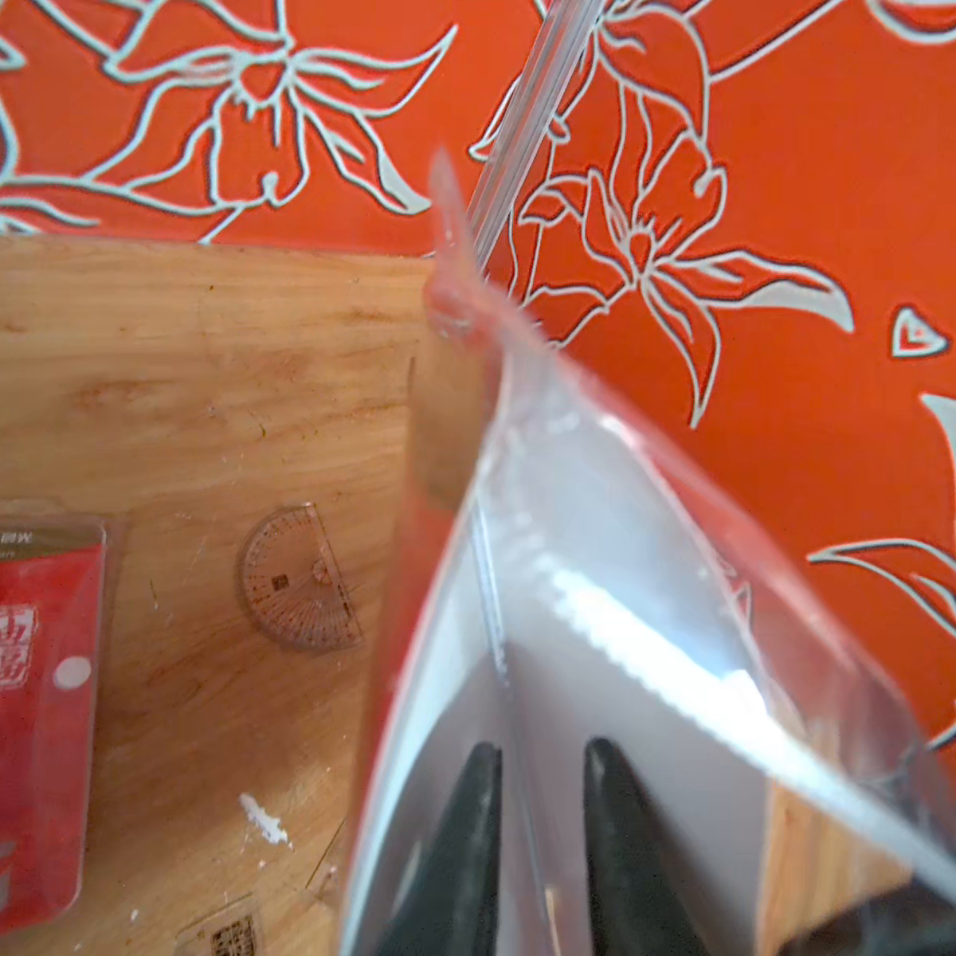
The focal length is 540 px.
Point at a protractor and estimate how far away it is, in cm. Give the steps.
Location: (298, 602)
Endpoints: (266, 518), (314, 649)
Size in the image = √((314 − 266)² + (649 − 518)²) = 140 px
Actual size ≈ 8.5 cm
Distance = focal length × actual size ÷ size in the image = 540 × 8.5 ÷ 140 = 32.8 cm
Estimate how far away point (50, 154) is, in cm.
37.7
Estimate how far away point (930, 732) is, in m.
0.467
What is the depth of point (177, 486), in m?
0.323
